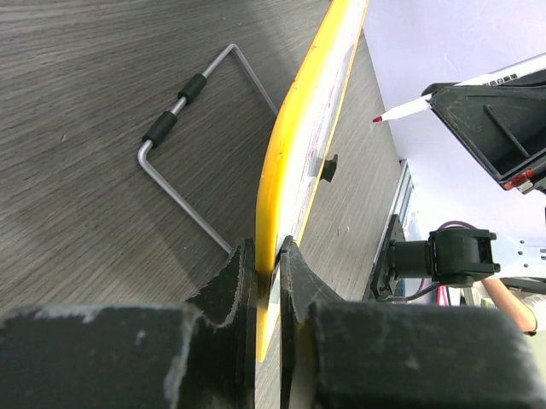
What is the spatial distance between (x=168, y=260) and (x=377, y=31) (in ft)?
2.070

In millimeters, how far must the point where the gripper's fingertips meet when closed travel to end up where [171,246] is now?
89

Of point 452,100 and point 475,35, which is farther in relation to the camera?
point 475,35

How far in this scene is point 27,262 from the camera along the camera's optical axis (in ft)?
0.486

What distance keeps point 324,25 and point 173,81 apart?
154 millimetres

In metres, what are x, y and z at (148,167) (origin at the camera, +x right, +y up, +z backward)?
(-0.076, 0.024, -0.203)

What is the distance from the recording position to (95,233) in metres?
0.175

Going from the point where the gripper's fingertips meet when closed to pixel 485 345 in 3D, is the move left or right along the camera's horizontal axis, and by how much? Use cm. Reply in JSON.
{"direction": "right", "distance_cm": 2.4}

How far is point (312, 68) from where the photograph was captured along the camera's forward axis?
9.6cm

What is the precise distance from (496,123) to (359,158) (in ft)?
0.967

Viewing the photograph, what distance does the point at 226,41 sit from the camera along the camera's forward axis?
284 mm

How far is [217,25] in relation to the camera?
10.95 inches

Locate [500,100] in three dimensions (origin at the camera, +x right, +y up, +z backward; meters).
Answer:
(0.154, 0.072, -0.225)

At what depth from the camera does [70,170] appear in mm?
168

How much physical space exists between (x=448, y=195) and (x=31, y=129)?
2.733ft

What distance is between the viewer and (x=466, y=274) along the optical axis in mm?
482

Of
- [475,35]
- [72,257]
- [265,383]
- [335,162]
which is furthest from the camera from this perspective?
[475,35]

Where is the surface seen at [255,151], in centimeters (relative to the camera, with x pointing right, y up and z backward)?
(-1.6, 4.9, -30.0)

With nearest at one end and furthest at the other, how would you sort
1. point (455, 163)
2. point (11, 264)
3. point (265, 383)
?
point (11, 264)
point (265, 383)
point (455, 163)

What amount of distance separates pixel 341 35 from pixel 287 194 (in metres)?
0.067

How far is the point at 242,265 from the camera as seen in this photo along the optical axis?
0.109m

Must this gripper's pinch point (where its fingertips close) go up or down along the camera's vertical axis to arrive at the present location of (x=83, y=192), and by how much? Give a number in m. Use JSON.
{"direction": "up", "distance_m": 0.025}

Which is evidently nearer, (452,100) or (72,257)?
(72,257)

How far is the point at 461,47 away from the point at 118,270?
68.6 cm

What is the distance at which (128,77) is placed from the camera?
0.661 ft

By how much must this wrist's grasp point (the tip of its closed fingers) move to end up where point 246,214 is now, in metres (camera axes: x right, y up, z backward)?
(-0.019, 0.012, -0.130)

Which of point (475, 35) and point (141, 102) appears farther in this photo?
point (475, 35)
